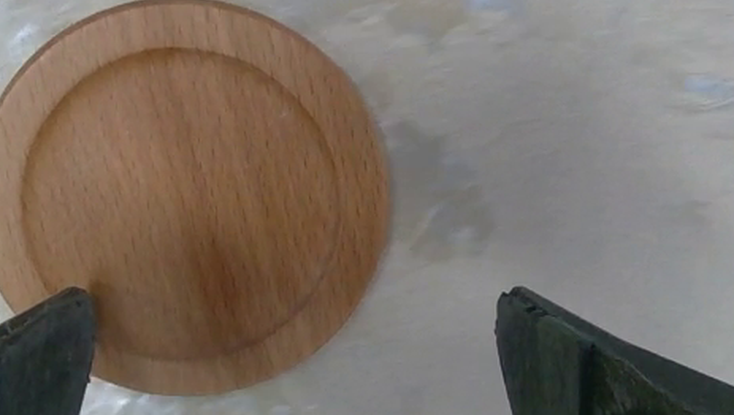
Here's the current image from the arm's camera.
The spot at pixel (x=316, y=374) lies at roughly 170 millimetres from the camera.
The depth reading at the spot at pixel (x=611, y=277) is 181 millimetres.
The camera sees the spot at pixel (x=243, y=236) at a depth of 152 millimetres.
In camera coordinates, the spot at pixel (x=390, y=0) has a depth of 155 millimetres.
